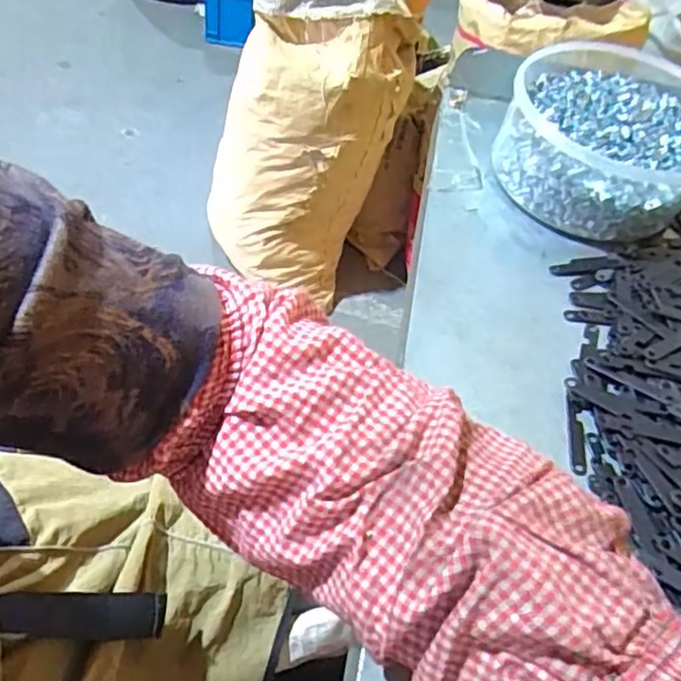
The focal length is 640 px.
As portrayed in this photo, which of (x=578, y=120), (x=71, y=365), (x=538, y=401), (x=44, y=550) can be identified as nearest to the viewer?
(x=71, y=365)

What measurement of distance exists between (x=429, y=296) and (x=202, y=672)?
14.13 inches

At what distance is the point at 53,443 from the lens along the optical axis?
25.7 centimetres

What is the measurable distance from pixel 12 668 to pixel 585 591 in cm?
32.0

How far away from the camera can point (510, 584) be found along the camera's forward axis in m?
0.232

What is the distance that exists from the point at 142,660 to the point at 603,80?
22.84 inches

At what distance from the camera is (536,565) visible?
0.765 ft

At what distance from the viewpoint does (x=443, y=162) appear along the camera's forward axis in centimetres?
51.2

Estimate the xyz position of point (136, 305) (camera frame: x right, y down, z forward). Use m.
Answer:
(-0.080, -0.014, 0.241)

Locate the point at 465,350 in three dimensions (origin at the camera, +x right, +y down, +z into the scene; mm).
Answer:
(75, 6, 403)

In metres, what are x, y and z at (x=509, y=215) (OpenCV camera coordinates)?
(0.122, -0.092, 0.489)

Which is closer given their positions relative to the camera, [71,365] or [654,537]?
[71,365]

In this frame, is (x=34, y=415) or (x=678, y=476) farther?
(x=678, y=476)

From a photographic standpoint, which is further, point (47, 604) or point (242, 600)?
point (242, 600)

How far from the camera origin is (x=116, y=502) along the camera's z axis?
51.0 cm

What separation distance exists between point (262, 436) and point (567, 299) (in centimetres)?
25.8

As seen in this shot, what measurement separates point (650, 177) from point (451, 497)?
311 millimetres

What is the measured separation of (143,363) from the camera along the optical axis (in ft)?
0.798

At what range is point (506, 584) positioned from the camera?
0.232m

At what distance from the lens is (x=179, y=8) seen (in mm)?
2070

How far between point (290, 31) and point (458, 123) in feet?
2.237

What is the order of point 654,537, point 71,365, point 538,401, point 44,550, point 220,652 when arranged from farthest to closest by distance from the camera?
1. point 220,652
2. point 44,550
3. point 538,401
4. point 654,537
5. point 71,365

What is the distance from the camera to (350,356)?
0.292 metres
